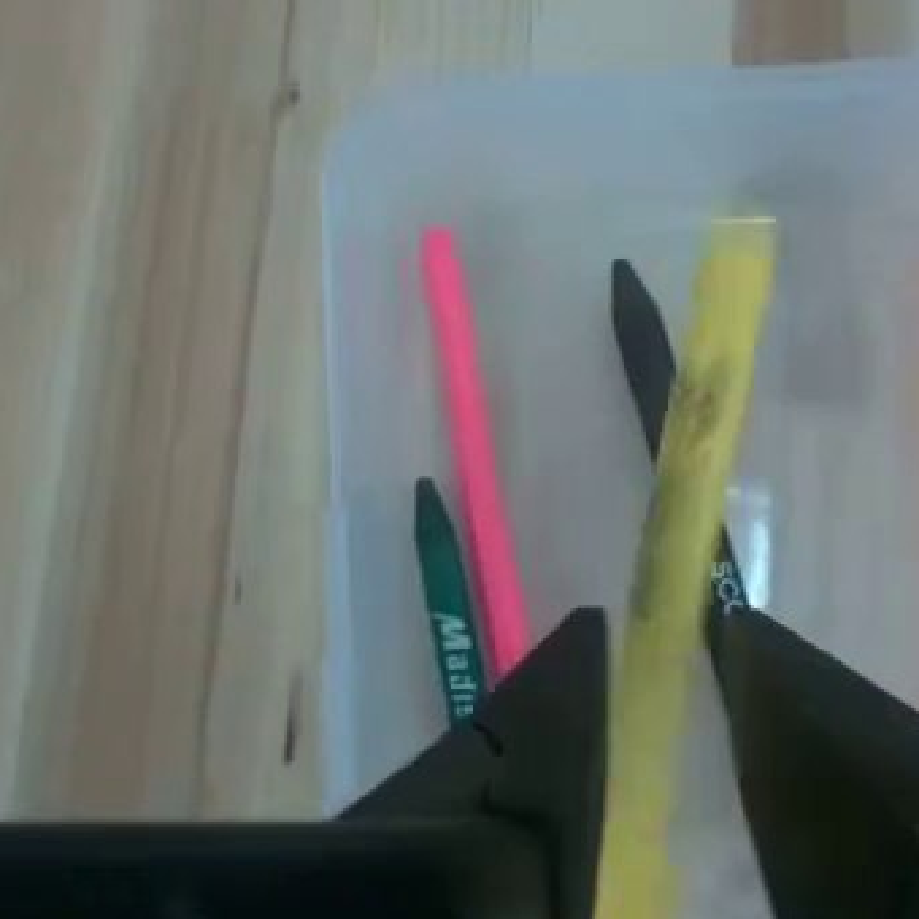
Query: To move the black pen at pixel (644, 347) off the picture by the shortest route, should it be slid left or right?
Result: right
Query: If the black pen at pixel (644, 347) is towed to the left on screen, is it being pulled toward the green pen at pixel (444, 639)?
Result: yes
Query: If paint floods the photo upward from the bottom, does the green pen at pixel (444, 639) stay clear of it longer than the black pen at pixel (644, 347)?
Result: no
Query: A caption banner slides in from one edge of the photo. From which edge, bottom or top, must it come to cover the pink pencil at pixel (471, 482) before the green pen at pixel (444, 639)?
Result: top
